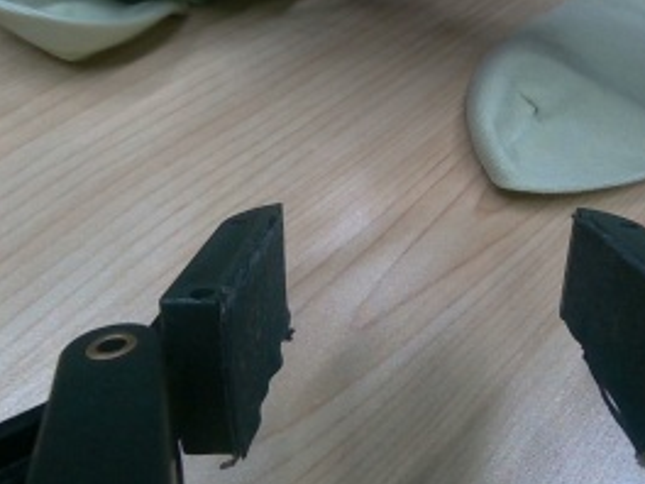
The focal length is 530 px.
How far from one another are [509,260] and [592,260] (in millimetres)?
52

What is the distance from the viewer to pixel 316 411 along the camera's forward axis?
0.387ft

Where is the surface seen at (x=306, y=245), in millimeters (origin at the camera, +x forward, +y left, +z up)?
(142, 4, -1)

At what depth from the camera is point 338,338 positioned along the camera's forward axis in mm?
127

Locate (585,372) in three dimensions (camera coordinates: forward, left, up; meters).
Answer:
(0.120, -0.062, -0.031)

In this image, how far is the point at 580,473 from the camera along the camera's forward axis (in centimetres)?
10.8

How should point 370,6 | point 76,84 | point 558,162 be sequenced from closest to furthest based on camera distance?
point 558,162
point 76,84
point 370,6

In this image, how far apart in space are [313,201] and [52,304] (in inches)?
2.72

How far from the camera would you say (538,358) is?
0.402 feet

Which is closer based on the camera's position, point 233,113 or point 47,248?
point 47,248

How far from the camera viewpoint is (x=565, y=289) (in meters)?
0.095

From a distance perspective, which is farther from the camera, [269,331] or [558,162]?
[558,162]

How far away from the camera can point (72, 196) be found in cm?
15.3

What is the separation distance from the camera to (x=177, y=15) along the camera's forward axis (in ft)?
0.646

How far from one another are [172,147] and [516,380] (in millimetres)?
115

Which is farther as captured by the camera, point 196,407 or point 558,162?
point 558,162

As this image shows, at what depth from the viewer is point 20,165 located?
15.9 centimetres

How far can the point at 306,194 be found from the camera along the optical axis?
151 mm

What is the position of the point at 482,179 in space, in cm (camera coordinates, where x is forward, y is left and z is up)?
(15.3, -4.7, 1.8)

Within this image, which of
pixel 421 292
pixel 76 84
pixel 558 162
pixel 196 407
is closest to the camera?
pixel 196 407

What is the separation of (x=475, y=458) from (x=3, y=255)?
12.5 cm

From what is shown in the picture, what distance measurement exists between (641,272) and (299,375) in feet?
0.250
